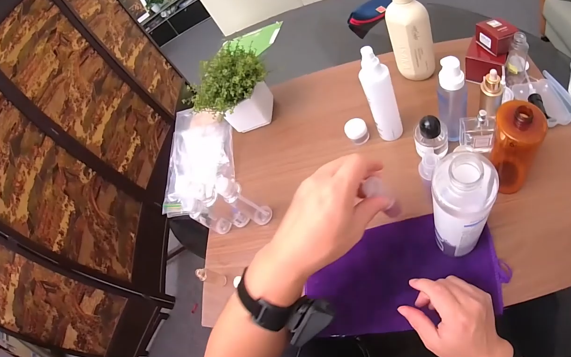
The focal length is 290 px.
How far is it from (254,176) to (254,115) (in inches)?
5.36

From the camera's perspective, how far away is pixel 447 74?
324mm

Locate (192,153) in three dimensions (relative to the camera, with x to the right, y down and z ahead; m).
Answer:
(-0.234, -0.061, 0.692)

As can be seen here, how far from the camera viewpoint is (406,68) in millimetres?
490

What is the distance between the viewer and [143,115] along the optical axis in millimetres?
1401

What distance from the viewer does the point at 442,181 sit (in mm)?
219

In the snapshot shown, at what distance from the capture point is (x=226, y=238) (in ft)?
1.807

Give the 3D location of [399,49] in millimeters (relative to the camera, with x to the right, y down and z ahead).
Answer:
(201, -244, 467)

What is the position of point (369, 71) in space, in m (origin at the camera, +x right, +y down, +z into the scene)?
(0.111, -0.149, 0.366)

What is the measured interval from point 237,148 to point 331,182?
43.0 centimetres

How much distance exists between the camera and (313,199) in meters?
0.266

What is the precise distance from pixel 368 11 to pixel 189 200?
0.674 m

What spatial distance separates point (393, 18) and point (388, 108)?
16.7 cm

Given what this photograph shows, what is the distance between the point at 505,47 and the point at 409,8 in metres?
0.207

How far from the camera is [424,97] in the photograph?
0.507 m

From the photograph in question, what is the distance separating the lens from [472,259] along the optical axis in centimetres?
31.8

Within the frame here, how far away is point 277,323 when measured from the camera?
28.0cm
